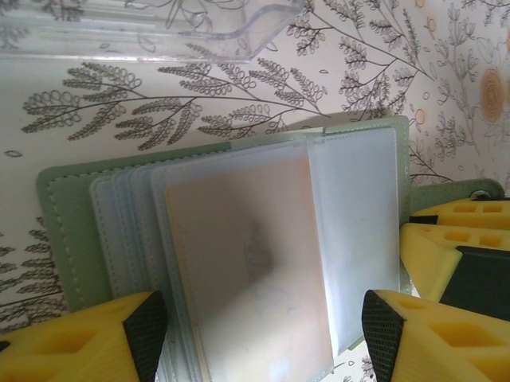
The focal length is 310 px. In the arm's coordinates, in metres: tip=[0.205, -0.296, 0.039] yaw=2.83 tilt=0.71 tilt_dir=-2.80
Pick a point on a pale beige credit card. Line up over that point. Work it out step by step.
Pale beige credit card: pixel (248, 263)
Spot straight below the gripper: (241, 292)
Gap right in the image ≈ 0.002 m
Gap up in the image ≈ 0.010 m
Image right, in the arm's axes = (cos(yaw), sin(yaw)) = (cos(2.83), sin(2.83)) = (-0.952, 0.307)
Image up, in the arm's axes = (-sin(yaw), cos(yaw)) = (-0.307, -0.952)
Move = gap right × image right + gap up × image up = 0.002 × (-0.952, 0.307) + 0.010 × (-0.307, -0.952) = (-0.005, -0.009) m
Goal = tip + move = (0.205, -0.296) + (-0.005, -0.009) = (0.200, -0.305) m
Distance to move = √((-0.005)² + (-0.009)²) = 0.010 m
Lined up before the move (within 0.02 m)? 0.010 < 0.02, so yes
